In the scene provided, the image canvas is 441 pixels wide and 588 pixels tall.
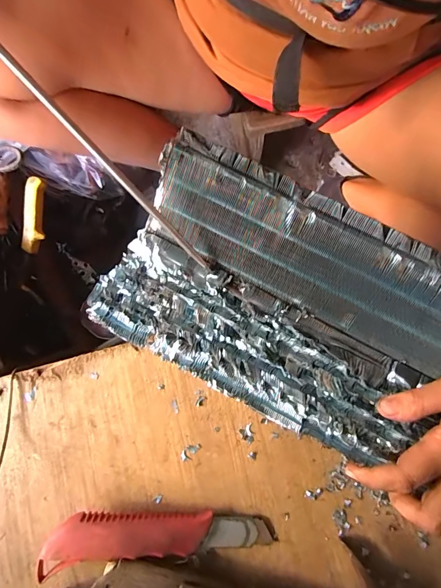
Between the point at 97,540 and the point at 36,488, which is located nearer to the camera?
the point at 97,540

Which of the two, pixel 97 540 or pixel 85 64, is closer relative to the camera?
pixel 97 540

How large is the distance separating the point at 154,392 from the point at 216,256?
0.397ft

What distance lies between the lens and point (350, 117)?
0.404 meters

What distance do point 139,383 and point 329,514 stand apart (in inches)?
6.99

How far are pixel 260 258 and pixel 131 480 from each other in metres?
0.197

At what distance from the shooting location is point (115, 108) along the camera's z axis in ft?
1.250

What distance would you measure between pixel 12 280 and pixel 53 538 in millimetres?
409

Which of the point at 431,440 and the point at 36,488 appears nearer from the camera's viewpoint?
the point at 431,440

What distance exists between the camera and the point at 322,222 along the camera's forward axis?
9.62 inches

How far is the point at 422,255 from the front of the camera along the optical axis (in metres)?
0.236

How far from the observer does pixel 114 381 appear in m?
0.276

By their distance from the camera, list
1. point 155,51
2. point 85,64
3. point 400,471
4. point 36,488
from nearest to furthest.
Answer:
point 400,471 < point 36,488 < point 85,64 < point 155,51

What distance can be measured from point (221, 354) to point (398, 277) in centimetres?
13.9

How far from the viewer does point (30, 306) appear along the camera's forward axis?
1.688 ft

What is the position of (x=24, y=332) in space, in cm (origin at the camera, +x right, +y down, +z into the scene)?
(-29.3, 5.8, 50.7)

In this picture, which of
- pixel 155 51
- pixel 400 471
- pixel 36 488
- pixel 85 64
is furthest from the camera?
pixel 155 51

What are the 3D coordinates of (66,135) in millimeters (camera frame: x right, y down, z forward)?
(-166, -171, 372)

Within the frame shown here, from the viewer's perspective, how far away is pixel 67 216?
0.592 meters

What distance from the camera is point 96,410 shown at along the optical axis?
0.888 feet

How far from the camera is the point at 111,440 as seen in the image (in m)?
0.265

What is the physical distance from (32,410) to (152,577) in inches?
5.90

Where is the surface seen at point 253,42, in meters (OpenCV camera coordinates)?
(0.030, -0.229, 0.314)
